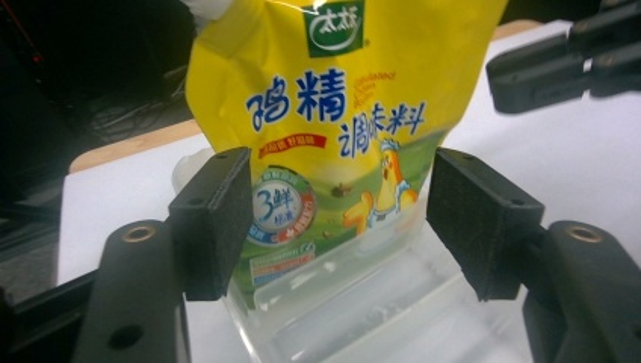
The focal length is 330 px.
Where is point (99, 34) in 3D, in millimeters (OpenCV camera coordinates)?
(-928, -619, 1362)

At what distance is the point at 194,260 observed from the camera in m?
0.078

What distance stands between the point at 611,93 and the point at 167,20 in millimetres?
1729

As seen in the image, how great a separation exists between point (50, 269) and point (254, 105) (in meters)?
1.262

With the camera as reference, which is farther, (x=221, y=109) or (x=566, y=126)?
(x=566, y=126)

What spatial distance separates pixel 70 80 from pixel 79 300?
1.960 meters

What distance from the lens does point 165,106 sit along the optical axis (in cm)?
165.3

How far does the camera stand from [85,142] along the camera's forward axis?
1.309 metres

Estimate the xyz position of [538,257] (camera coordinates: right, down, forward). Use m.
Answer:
(0.047, 0.016, 0.070)

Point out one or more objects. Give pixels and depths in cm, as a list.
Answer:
- pouch [340, 129]: 14.8 cm

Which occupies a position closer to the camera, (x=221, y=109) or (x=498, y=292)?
(x=498, y=292)

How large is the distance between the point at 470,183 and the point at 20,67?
57.17 inches

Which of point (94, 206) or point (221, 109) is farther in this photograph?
point (94, 206)

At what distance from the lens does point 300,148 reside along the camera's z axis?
153 millimetres

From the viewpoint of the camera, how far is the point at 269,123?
14.4cm

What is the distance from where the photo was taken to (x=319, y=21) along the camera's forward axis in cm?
12.5

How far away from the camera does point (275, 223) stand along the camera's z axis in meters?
0.168

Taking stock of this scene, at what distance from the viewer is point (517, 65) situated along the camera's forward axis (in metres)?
0.186
